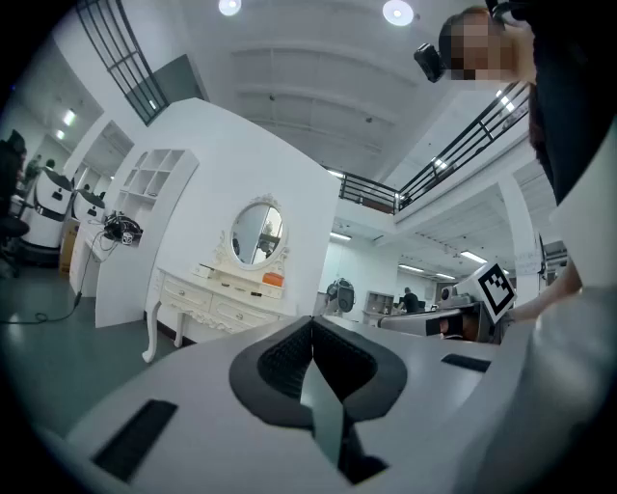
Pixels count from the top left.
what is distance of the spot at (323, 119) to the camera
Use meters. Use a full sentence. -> The spot at (323, 119) appears at a camera distance of 3.44 m.
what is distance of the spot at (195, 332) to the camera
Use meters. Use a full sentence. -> The spot at (195, 332) appears at a camera distance of 0.98 m.
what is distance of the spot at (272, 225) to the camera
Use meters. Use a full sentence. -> The spot at (272, 225) appears at a camera distance of 1.32 m.
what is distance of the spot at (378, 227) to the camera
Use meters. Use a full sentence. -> The spot at (378, 227) appears at a camera distance of 3.10 m.
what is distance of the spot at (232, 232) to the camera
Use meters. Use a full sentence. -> The spot at (232, 232) appears at a camera distance of 1.23 m.
